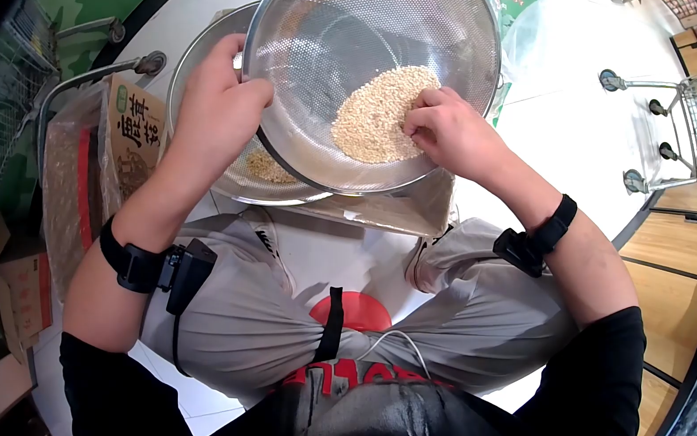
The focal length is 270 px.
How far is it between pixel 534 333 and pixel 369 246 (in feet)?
1.75

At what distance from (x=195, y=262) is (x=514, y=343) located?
365mm

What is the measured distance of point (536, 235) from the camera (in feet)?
0.74

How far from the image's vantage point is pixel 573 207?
0.21 meters

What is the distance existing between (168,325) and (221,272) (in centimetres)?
9.4

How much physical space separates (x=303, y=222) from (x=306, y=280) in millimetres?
164

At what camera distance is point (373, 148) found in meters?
0.34

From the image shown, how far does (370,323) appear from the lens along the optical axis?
2.209 ft

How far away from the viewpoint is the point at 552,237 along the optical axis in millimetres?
211

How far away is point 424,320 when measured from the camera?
0.41m

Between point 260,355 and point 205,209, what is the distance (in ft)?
1.68

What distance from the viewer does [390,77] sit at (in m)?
0.31

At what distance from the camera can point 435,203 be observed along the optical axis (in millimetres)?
456

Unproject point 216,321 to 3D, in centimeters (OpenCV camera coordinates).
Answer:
(-15.0, 11.4, 26.6)

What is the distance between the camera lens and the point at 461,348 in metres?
0.33

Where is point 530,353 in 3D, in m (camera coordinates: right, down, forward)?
(0.231, 0.169, 0.257)

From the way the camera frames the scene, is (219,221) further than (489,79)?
Yes

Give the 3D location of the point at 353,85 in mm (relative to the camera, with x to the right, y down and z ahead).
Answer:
(5, -197, 369)

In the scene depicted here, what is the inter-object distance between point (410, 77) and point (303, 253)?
1.820 feet
